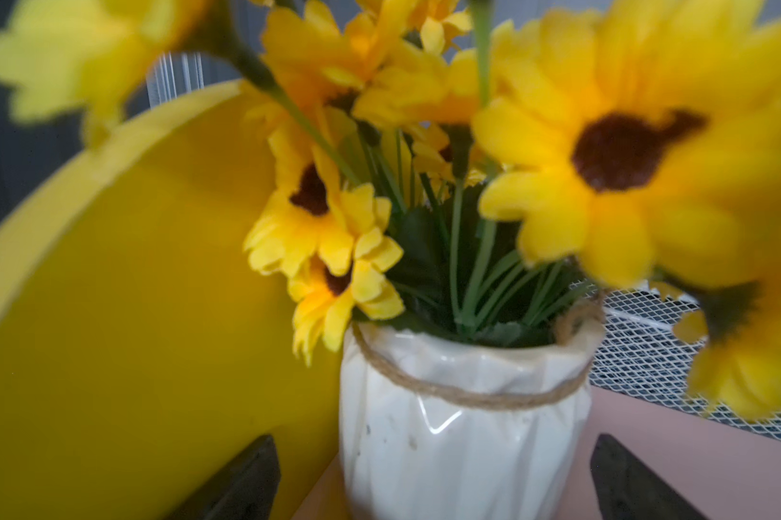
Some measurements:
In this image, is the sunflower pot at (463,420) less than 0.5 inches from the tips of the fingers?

no

